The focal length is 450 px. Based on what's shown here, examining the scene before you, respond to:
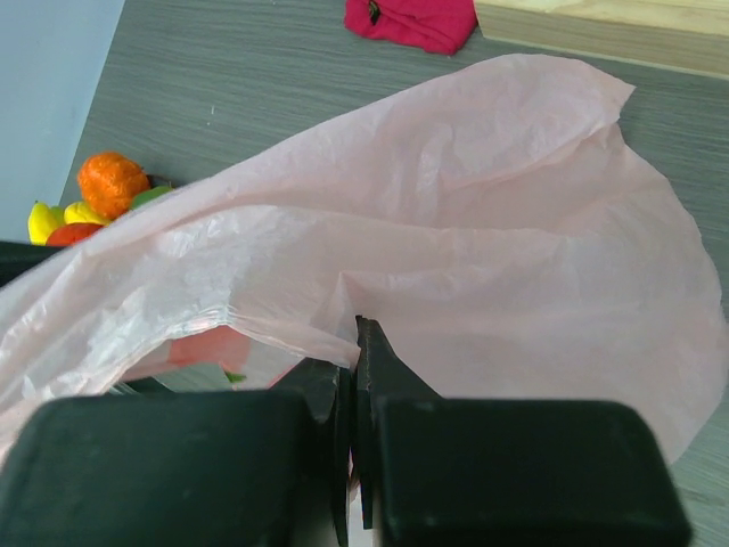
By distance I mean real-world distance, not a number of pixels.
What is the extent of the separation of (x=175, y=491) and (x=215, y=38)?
0.63m

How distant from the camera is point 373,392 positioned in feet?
0.27

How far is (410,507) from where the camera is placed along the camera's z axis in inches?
1.19

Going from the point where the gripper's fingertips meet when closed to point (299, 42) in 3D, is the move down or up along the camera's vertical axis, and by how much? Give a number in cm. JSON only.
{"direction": "up", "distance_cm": 27.7}

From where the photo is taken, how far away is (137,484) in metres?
0.03

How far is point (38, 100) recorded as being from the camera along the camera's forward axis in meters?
0.65

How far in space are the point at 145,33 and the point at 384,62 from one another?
15.05 inches

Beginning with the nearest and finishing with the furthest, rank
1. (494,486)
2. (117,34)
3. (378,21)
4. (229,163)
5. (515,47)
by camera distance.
(494,486), (515,47), (378,21), (229,163), (117,34)

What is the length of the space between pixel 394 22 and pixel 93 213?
0.41m

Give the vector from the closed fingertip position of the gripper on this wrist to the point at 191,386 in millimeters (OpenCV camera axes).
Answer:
(-199, 114, 366)

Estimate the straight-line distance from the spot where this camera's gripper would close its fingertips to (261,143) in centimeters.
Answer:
41.1

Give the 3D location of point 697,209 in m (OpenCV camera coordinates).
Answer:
(0.247, -0.048, 0.329)

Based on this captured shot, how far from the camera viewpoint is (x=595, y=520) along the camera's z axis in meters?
0.03

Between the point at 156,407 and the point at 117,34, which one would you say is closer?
the point at 156,407

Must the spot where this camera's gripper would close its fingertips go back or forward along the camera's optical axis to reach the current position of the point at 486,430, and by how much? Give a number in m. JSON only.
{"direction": "back", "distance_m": 0.116}

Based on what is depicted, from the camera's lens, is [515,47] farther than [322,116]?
No

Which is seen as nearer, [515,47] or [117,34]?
[515,47]

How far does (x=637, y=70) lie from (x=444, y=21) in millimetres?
171

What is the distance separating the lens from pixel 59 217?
544 mm

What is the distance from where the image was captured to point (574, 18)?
334mm

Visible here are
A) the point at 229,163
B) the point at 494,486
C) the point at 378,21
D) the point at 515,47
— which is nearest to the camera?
the point at 494,486

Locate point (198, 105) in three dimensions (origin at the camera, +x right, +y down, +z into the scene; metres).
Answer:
(-0.210, -0.210, 0.555)

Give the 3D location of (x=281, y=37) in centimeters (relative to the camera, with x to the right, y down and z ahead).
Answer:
(-9.7, -27.2, 51.0)

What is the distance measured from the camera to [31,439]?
0.03 m

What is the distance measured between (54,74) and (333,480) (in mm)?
813

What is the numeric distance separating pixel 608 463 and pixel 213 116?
0.59 metres

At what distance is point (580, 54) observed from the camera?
369 mm
